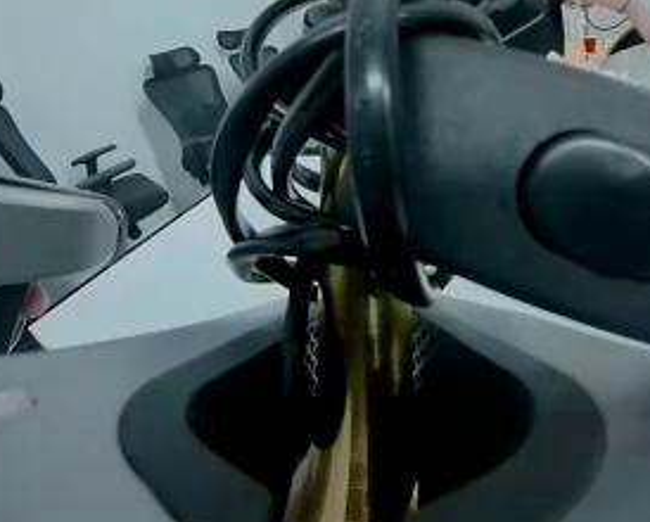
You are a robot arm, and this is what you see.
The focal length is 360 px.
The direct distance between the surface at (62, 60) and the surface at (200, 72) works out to 0.80 metres.
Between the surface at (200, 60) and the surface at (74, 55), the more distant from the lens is the surface at (200, 60).
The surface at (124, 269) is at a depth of 0.56 metres.
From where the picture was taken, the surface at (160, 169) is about 2.04 metres away.
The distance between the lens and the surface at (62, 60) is 1.41 metres.
